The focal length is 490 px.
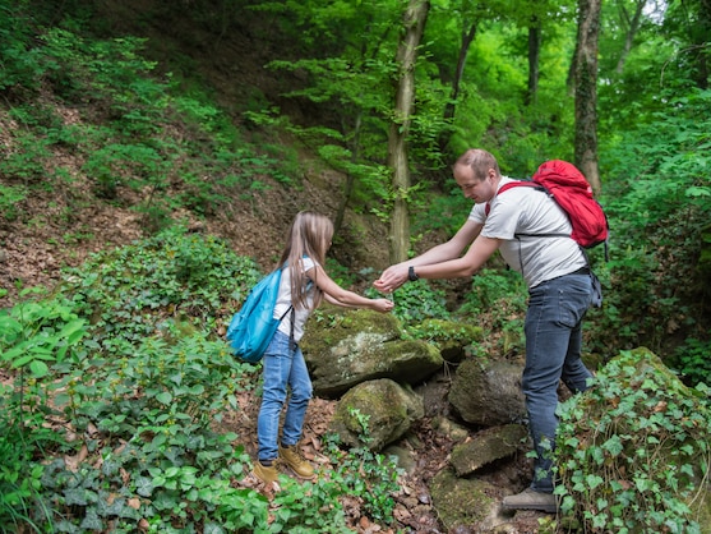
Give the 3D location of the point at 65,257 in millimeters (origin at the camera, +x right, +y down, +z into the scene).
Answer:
(-3934, -130, 6778)

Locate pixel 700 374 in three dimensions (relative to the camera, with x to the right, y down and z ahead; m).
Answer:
(3.33, 1.04, 4.67)

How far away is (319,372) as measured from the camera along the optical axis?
4.97 metres

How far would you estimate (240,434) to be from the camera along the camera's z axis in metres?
4.12

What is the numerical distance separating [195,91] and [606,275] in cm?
916

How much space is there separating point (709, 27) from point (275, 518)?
973 cm

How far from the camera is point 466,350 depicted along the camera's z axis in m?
5.57

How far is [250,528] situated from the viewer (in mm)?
2811

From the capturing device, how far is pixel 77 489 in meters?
2.54

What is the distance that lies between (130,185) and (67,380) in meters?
6.01

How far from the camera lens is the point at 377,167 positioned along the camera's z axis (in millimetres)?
7284

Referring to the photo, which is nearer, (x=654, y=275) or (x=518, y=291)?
(x=654, y=275)

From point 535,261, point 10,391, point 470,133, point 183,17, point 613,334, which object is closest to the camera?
point 10,391

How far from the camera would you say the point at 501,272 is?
26.8 ft

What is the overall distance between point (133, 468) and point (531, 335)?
264cm

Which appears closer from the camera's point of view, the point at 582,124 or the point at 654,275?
the point at 654,275

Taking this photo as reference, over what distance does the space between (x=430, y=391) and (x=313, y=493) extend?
7.92ft

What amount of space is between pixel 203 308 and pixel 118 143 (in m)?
4.67

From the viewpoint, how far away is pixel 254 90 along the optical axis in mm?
12639

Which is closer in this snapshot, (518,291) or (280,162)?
(518,291)

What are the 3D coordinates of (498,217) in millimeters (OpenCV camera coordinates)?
(972, -333, 3319)

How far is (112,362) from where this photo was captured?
3.54m

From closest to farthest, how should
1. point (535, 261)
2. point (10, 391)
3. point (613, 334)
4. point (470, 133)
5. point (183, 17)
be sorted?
1. point (10, 391)
2. point (535, 261)
3. point (613, 334)
4. point (470, 133)
5. point (183, 17)
